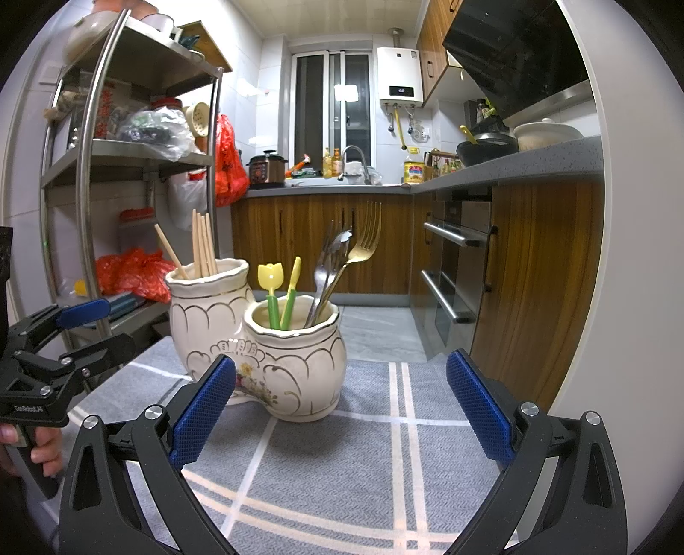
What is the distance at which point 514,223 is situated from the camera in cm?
41.5

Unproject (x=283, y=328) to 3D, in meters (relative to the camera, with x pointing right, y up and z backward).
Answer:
(-0.054, -0.043, -0.235)

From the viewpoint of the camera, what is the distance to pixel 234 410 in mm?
222

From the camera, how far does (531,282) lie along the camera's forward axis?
0.361 meters

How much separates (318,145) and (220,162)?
1.057 metres

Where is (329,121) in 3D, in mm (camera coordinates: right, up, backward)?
(-117, 1403, -2000)

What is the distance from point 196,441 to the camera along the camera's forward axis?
0.063 m

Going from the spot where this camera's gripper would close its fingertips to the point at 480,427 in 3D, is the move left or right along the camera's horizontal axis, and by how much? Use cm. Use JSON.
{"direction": "right", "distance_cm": 4.6}

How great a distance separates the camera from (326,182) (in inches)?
77.42

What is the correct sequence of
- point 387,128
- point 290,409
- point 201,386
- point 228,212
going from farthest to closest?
1. point 387,128
2. point 228,212
3. point 290,409
4. point 201,386

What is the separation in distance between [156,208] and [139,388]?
1.011 metres

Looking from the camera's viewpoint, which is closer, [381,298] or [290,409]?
[290,409]

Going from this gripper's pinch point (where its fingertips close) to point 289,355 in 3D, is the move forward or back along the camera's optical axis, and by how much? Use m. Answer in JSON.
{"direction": "forward", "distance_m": 0.059}

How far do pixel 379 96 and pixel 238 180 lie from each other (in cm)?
124.2

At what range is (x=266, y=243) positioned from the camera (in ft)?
5.491

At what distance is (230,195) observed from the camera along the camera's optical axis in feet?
4.523

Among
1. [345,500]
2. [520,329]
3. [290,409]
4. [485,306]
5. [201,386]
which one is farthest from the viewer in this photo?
[485,306]

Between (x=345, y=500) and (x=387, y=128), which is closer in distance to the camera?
(x=345, y=500)

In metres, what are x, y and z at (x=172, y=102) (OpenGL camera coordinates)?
(-0.621, 0.654, -0.640)

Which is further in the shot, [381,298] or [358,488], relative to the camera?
[381,298]

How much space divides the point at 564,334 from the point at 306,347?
339 mm

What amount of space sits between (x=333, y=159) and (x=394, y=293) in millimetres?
1201

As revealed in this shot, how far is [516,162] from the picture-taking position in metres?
0.339

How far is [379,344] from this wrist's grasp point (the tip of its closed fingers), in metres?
1.218

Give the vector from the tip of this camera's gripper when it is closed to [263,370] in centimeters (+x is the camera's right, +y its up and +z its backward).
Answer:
(-6.3, -3.3, -6.2)

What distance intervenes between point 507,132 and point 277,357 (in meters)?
1.666

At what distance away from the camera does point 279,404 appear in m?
0.199
